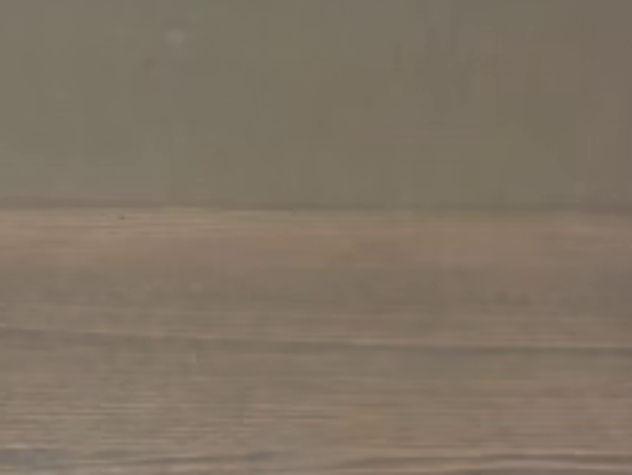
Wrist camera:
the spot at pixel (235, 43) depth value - 590 millimetres
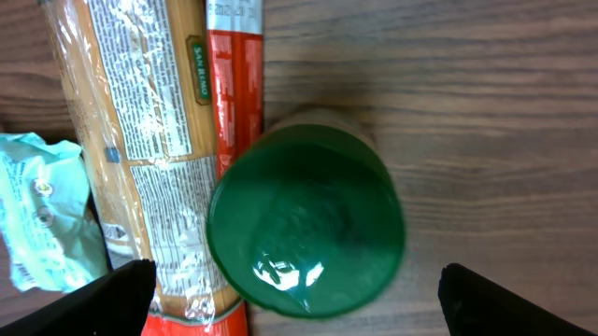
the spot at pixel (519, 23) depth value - 143 millimetres
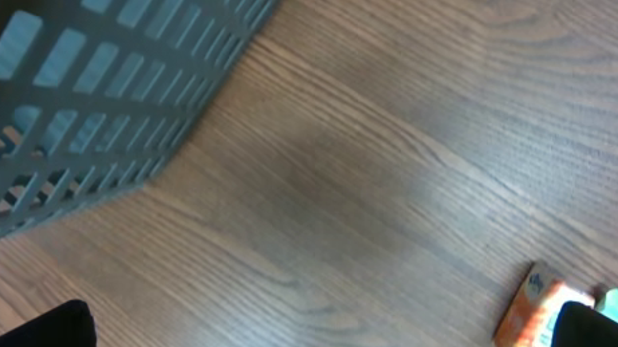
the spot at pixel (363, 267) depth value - 363 millimetres
